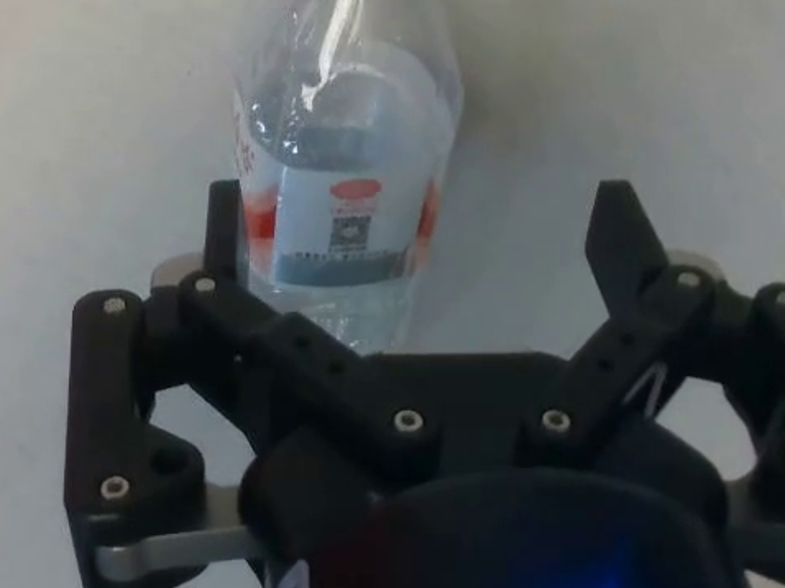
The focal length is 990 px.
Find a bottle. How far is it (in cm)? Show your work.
Location: (350, 94)
Opposite edges: (237, 141), (452, 141)
Size in the image = 452 - 237 = 215 px
Physical size ≈ 6.0 cm
Distance from the camera = focal length × physical size / size in the image = 990 × 6.0 / 215 = 27.6 cm
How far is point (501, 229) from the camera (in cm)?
37.3
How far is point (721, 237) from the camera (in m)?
0.378
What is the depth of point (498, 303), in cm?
40.5
